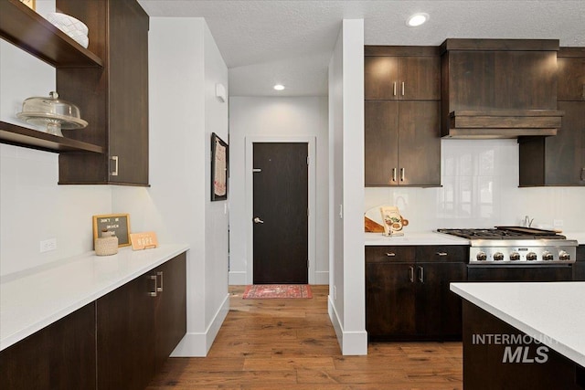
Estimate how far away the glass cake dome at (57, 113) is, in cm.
176.2
